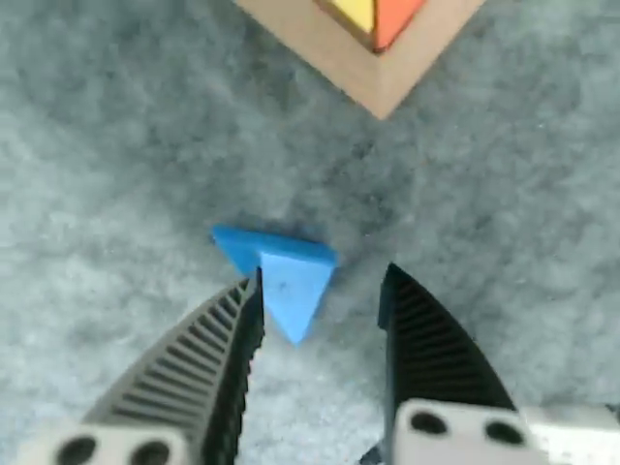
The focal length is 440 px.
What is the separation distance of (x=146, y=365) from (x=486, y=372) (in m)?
0.07

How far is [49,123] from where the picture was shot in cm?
10.3

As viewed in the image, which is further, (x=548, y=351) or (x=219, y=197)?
(x=548, y=351)

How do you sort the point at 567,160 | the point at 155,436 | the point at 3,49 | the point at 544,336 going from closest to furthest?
1. the point at 155,436
2. the point at 3,49
3. the point at 567,160
4. the point at 544,336

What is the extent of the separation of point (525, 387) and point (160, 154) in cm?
15.1

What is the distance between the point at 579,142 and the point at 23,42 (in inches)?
5.35

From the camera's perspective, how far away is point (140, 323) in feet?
0.45

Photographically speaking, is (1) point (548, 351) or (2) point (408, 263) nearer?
(2) point (408, 263)

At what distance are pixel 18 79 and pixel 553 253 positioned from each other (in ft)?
0.49

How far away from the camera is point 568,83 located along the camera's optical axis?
0.11 meters

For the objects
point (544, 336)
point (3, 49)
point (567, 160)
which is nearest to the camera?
point (3, 49)

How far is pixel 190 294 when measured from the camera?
0.435ft

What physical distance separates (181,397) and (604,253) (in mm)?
130

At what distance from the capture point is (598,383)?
0.546 ft

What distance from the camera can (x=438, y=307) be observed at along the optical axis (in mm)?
108

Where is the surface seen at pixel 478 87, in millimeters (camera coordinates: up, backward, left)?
(36, -107, -41)

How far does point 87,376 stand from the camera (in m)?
0.15

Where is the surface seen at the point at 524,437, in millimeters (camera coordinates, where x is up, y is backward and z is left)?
(-33, -71, -35)

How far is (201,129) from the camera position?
0.11 meters

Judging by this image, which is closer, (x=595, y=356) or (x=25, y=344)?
(x=25, y=344)

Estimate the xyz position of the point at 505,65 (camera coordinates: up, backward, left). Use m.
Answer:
(0.040, -0.105, -0.047)

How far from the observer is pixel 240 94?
0.338 ft

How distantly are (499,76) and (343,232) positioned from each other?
5.6 cm
